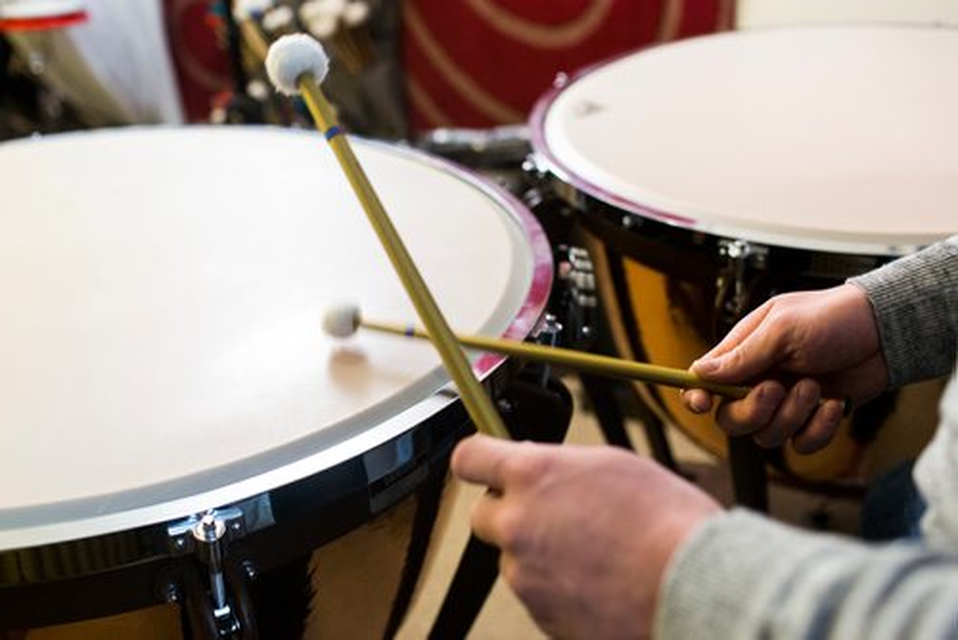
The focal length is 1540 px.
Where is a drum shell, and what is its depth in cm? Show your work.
Position in the image: (692, 320)
Opposite edges: (577, 205), (914, 455)
Apparent span = sqrt((914 - 577)^2 + (455 - 205)^2) = 420 px
True span ≈ 42.6 cm
Distance = focal length * true span / apparent span = 1540 * 42.6 / 420 = 156.2 cm
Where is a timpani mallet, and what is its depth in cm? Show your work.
Position in the image: (529, 351)
Opposite edges: (326, 317), (748, 389)
Apparent span = sqrt((748 - 326)^2 + (389 - 317)^2) = 428 px
True span ≈ 32.0 cm
Distance = focal length * true span / apparent span = 1540 * 32.0 / 428 = 115.1 cm
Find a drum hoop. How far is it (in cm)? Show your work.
Position in the image: (571, 173)
Opposite edges: (550, 89), (688, 228)
Apparent span = sqrt((688 - 550)^2 + (228 - 89)^2) = 196 px
True span ≈ 21.9 cm
Distance = focal length * true span / apparent span = 1540 * 21.9 / 196 = 172.1 cm
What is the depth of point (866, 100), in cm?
174.4
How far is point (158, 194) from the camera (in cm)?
156.6
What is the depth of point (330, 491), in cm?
111.6
